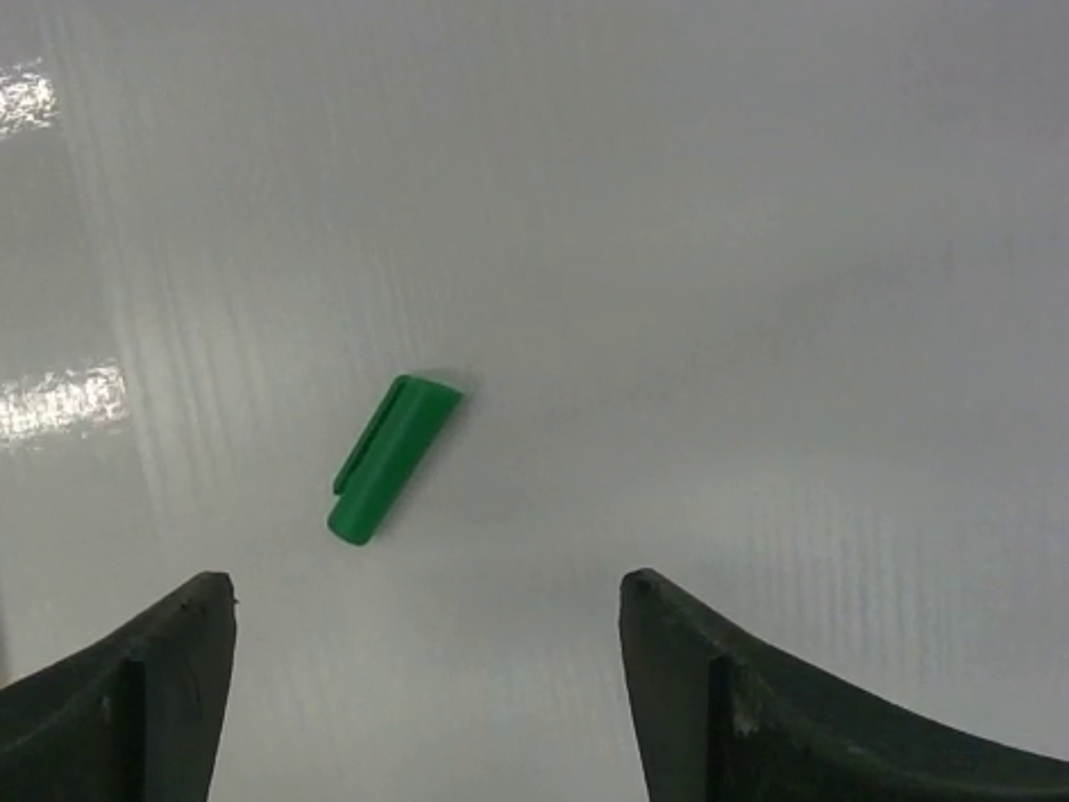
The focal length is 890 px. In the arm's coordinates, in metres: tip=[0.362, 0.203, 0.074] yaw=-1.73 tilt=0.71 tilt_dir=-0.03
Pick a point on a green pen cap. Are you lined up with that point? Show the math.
Green pen cap: pixel (414, 410)
Going straight down, the gripper lands at: (455, 517)
Gap right in the image ≈ -0.008 m
Gap up in the image ≈ 0.025 m
Image right, in the arm's axes = (cos(yaw), sin(yaw)) = (cos(-1.73), sin(-1.73)) = (-0.159, -0.987)
Image up, in the arm's axes = (-sin(yaw), cos(yaw)) = (0.987, -0.159)
Move = gap right × image right + gap up × image up = -0.008 × (-0.159, -0.987) + 0.025 × (0.987, -0.159) = (0.026, 0.004) m
Goal = tip + move = (0.362, 0.203) + (0.026, 0.004) = (0.388, 0.207) m
Length of the move = √(0.026² + 0.004²) = 0.026 m
Lined up (within 0.02 m)? 0.026 ≥ 0.02, so no
